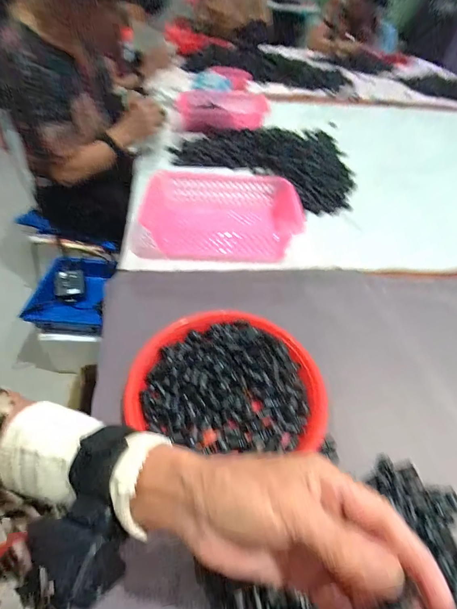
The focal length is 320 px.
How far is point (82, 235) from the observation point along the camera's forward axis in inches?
44.32

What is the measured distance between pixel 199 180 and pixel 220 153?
0.845 ft

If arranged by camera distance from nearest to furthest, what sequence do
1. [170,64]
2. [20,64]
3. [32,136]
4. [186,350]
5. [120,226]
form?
[186,350], [20,64], [32,136], [120,226], [170,64]

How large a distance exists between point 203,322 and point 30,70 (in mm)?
687

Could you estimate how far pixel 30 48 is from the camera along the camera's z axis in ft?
2.235

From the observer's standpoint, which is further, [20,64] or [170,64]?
[170,64]

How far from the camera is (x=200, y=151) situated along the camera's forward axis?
94.2cm

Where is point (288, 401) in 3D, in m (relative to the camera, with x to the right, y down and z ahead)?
(0.080, 0.130, 0.429)

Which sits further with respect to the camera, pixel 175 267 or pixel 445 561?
pixel 175 267

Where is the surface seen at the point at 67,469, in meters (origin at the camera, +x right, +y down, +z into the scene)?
(-0.114, 0.117, 0.226)

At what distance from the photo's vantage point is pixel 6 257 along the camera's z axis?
63.81 inches

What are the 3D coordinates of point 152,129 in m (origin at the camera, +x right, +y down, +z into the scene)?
(-0.228, -0.526, 0.963)

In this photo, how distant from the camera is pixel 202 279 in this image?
58.5cm

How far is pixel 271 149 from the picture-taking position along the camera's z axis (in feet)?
3.004

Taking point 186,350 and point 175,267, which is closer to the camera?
point 186,350

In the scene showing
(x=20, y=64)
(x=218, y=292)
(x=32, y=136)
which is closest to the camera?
(x=218, y=292)

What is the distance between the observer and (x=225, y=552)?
0.579ft

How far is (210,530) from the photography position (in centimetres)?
17.7

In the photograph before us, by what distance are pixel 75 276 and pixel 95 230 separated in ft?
0.745

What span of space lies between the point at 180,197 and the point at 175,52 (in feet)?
4.521

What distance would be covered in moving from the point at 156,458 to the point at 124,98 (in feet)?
3.453

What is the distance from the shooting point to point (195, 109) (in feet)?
3.719

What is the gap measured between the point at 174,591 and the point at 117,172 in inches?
36.40
